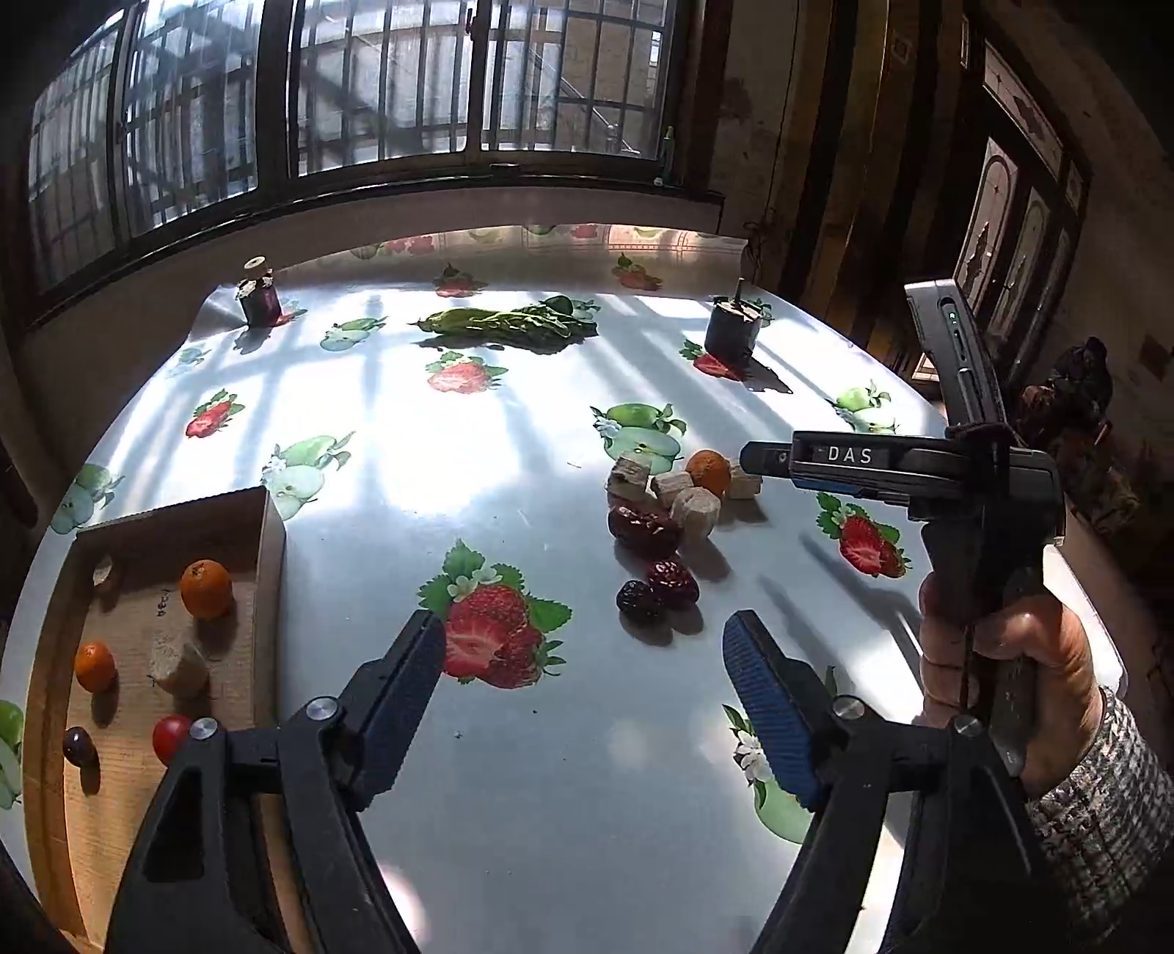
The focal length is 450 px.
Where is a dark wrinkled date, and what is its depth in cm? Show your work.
Location: (646, 534)
Endpoints: (607, 520), (677, 546)
Size in the image = sqrt((677 - 607)^2 + (546 - 520)^2) = 75 px
Physical size: about 4.2 cm
Distance = focal length * physical size / size in the image = 450 * 4.2 / 75 = 25.2 cm
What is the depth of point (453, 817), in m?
0.149
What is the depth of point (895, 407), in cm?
39.6
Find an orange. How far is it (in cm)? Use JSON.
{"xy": [205, 584], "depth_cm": 18.0}
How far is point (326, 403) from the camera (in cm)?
35.0
